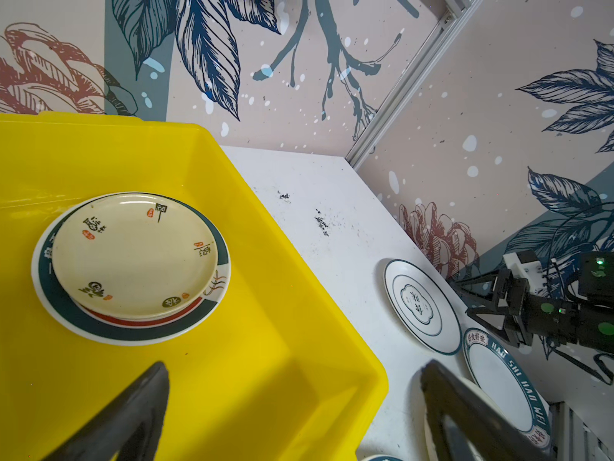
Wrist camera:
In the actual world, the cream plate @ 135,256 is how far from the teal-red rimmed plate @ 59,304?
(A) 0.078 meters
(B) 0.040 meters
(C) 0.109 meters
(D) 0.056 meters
A
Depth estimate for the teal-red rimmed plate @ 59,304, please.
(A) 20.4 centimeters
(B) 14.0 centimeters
A
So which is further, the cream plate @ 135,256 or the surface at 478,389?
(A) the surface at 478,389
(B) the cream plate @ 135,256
A
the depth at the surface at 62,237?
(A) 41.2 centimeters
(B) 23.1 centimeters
B
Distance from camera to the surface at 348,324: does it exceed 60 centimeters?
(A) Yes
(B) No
B
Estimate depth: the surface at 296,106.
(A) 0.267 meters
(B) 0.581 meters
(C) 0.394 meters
B
